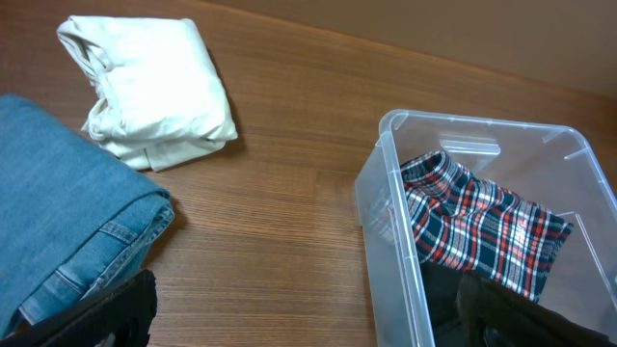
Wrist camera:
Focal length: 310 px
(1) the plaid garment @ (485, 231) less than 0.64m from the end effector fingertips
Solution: yes
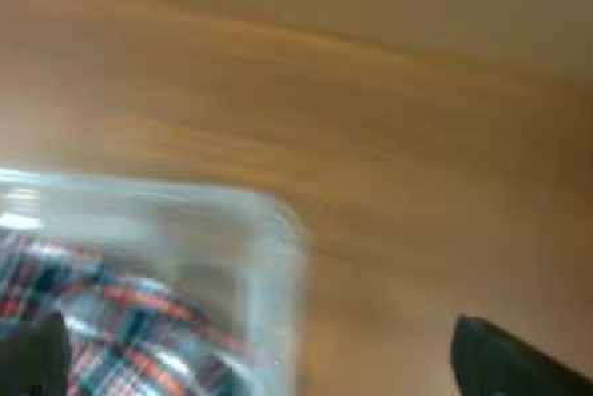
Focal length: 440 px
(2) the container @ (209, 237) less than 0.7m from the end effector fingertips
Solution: yes
